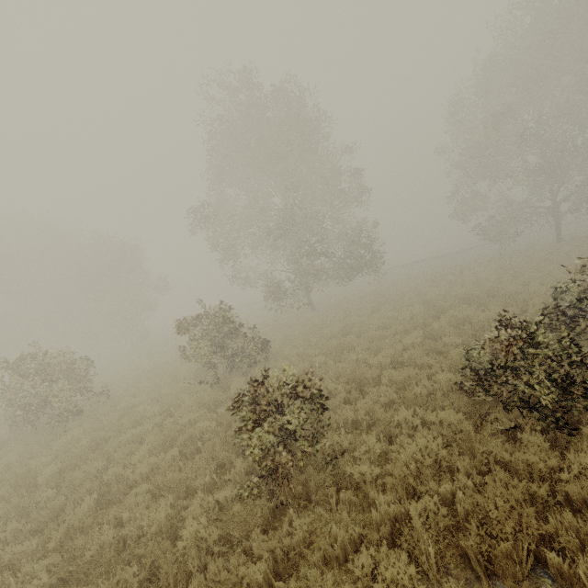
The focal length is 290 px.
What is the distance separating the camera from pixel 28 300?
2817cm

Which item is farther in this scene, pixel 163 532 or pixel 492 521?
pixel 163 532

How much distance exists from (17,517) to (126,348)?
2588 cm

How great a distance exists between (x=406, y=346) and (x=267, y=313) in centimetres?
2090

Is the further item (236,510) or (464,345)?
(464,345)

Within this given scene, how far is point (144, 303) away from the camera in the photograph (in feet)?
104

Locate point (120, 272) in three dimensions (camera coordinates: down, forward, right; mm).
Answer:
(-2060, 28047, -16521)

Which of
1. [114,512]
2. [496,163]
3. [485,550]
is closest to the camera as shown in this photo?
[485,550]

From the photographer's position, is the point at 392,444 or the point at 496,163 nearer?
the point at 392,444

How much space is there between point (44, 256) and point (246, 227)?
22981mm

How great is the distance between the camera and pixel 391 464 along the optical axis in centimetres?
526

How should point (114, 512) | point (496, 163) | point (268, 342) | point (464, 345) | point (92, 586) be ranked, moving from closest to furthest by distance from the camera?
point (92, 586) < point (114, 512) < point (464, 345) < point (268, 342) < point (496, 163)

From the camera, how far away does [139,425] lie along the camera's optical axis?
10.1m

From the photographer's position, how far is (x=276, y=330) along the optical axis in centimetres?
1998

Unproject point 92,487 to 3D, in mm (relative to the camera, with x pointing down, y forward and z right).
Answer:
(4597, 6988, -4794)

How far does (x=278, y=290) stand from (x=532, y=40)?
2406cm

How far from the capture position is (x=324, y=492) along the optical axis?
511 centimetres

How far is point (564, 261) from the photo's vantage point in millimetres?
17141

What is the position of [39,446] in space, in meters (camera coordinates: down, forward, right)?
(5.24, 10.12, -8.75)

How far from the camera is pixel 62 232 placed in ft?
105

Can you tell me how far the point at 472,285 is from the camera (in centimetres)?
1822

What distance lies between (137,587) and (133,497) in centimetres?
191
